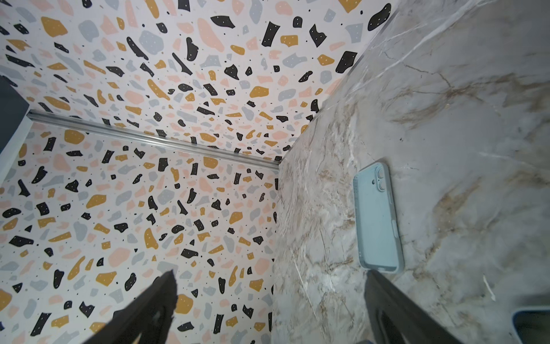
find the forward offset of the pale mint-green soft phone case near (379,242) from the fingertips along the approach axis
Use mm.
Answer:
150 millimetres.
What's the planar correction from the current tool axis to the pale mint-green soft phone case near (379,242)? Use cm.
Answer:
Right: 15.9 centimetres, down: 13.0 centimetres.
